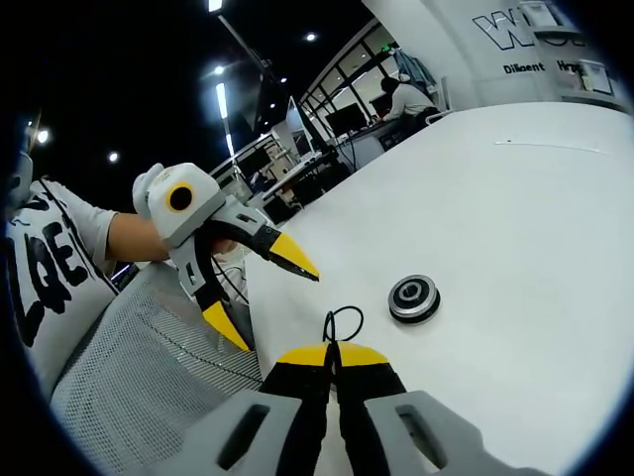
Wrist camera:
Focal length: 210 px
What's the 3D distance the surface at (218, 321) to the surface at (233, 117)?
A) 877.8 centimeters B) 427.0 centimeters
B)
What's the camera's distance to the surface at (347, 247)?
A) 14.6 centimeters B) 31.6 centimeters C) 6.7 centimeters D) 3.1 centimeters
B)
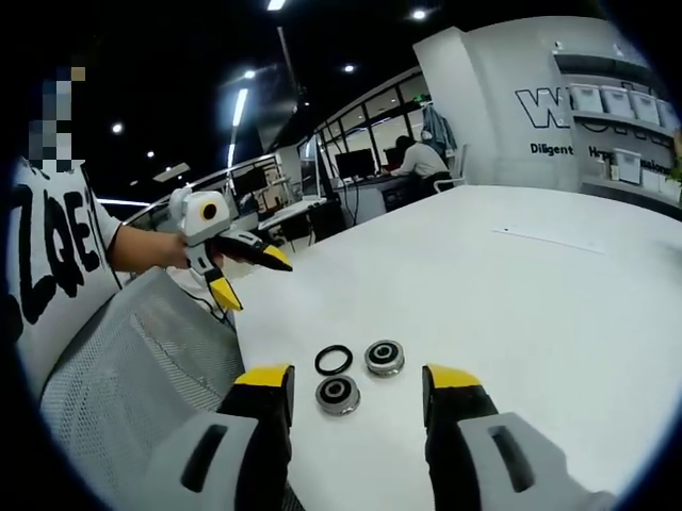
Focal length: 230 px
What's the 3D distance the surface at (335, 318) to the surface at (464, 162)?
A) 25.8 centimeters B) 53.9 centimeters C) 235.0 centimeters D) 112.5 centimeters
C)
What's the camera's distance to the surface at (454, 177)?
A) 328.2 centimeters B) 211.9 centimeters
B)
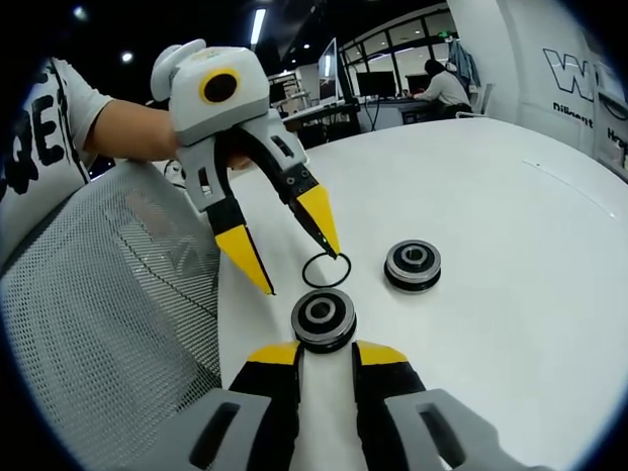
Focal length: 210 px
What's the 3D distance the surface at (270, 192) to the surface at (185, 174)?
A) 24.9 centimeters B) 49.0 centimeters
A)
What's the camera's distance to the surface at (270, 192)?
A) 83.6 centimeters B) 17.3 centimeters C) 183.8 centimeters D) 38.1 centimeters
D)
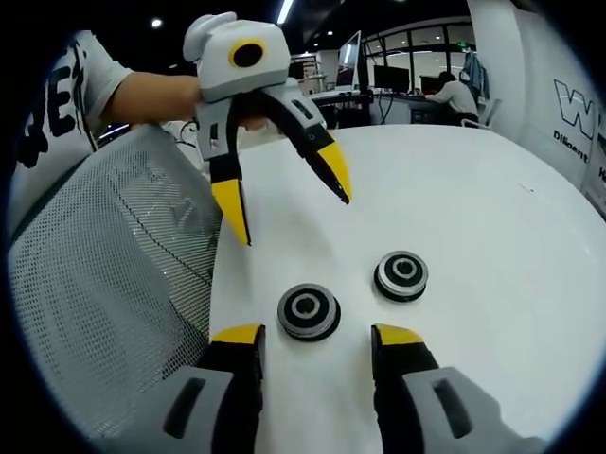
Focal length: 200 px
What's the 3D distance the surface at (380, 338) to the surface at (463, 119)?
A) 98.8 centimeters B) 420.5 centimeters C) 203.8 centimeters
C)
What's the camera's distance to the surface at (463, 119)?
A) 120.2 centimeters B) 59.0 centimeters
A)
